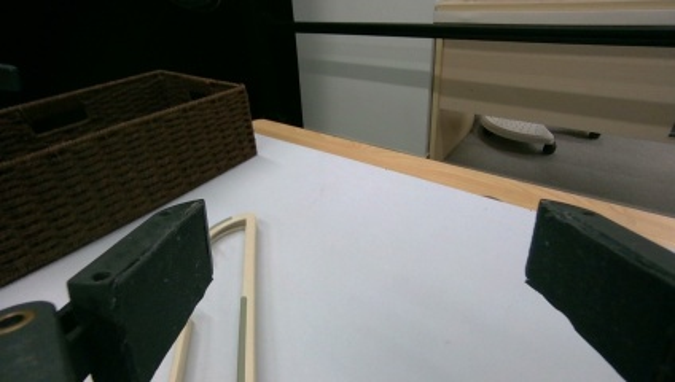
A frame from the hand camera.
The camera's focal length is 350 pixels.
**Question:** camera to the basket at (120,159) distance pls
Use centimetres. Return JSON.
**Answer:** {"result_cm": 41.6}

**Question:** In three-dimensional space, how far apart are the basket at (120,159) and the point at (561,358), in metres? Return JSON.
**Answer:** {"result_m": 0.487}

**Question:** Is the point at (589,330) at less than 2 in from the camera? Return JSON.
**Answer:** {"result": false}

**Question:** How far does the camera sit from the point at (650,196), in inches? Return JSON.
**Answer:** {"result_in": 53.9}

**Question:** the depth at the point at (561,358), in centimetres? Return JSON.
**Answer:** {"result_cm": 25.7}

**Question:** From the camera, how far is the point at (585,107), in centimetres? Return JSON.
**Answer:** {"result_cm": 119.6}

